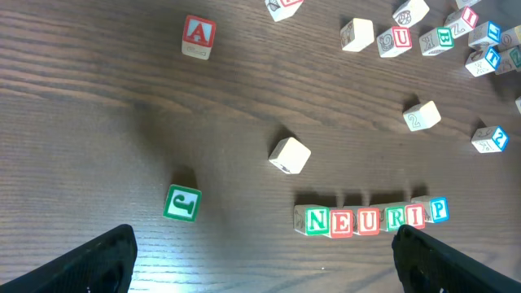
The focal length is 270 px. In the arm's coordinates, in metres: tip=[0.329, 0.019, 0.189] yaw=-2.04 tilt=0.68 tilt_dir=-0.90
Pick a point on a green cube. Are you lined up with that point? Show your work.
Green cube: at (183, 198)
Going straight down, the gripper lands at: (200, 204)
Offset right in the image ~ -0.019 m
Offset up in the image ~ 0.007 m
Image right, in the arm's axes = (cos(yaw), sin(yaw)) = (cos(-2.04), sin(-2.04)) = (-0.452, -0.892)
Image up, in the arm's axes = (-sin(yaw), cos(yaw)) = (0.892, -0.452)
Move = offset right * image right + offset up * image up = -0.019 * (-0.452, -0.892) + 0.007 * (0.892, -0.452) = (0.015, 0.014) m
Goal = tip + move = (0.329, 0.019) + (0.015, 0.014) = (0.344, 0.033) m
Length of the move = sqrt(0.015**2 + 0.014**2) = 0.021 m
Lined up (within 0.02 m)? 0.021 >= 0.02, so no
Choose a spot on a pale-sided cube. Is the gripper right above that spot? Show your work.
Pale-sided cube: at (356, 32)
Going straight down, the gripper lands at: (200, 204)
Offset right in the image ~ 0.180 m
Offset up in the image ~ 0.213 m
Image right, in the arm's axes = (cos(yaw), sin(yaw)) = (cos(-2.04), sin(-2.04)) = (-0.452, -0.892)
Image up, in the arm's axes = (-sin(yaw), cos(yaw)) = (0.892, -0.452)
Move = offset right * image right + offset up * image up = 0.180 * (-0.452, -0.892) + 0.213 * (0.892, -0.452) = (0.109, -0.257) m
Goal = tip + move = (0.329, 0.019) + (0.109, -0.257) = (0.438, -0.238) m
Length of the move = sqrt(0.109**2 + (-0.257)**2) = 0.279 m
Lined up (within 0.02 m)? 0.279 >= 0.02, so no
